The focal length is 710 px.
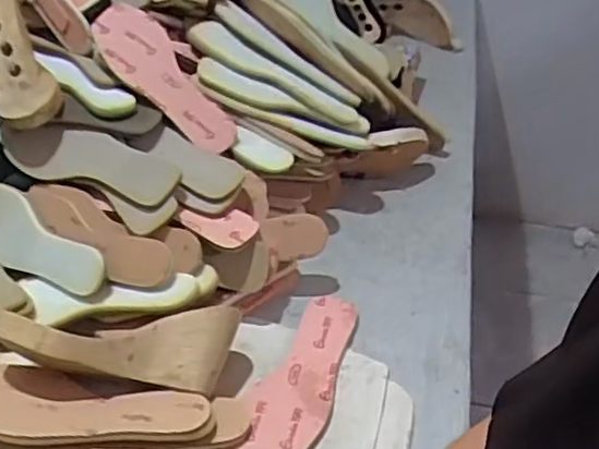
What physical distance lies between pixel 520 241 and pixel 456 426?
1.313 metres

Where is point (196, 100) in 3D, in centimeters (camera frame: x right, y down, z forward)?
(-12.1, -14.6, 82.9)

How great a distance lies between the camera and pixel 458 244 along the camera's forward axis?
88.8cm

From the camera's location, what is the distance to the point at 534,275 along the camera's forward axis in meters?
1.887

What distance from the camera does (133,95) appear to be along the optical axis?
819mm

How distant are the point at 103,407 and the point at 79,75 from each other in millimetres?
410

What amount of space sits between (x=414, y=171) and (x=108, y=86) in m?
0.427

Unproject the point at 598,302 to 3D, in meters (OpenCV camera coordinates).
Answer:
(0.128, 0.033, 0.304)

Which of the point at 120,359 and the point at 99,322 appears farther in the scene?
the point at 99,322

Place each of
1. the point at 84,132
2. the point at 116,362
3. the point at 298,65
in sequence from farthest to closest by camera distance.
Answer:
1. the point at 298,65
2. the point at 84,132
3. the point at 116,362

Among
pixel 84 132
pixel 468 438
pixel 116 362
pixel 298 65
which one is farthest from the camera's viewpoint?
pixel 298 65

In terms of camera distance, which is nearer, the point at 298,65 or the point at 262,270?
the point at 262,270

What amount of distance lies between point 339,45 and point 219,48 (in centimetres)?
18.9

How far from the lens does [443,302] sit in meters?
0.822

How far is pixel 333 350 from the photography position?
749mm

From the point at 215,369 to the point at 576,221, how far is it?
156.3 cm

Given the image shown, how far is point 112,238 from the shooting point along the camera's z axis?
756 mm

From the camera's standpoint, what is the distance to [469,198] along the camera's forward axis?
97.1 cm

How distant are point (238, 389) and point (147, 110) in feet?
1.105

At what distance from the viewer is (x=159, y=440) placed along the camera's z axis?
638 mm

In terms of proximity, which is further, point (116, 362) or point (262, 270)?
point (262, 270)

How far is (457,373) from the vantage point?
73.1cm

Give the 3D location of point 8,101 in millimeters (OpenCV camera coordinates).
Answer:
(-340, -143, 819)
